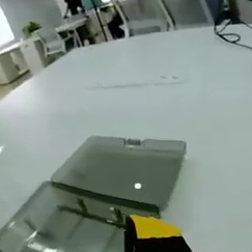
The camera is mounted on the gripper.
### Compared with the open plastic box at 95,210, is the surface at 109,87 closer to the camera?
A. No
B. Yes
A.

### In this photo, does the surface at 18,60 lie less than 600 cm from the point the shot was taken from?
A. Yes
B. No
A.

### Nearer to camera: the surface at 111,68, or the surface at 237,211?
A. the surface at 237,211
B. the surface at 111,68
A.

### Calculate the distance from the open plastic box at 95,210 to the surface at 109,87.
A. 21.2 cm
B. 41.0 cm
B.

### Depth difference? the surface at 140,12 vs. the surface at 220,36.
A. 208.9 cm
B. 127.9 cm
B.

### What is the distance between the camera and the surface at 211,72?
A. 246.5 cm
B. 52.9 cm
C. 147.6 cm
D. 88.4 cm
B.

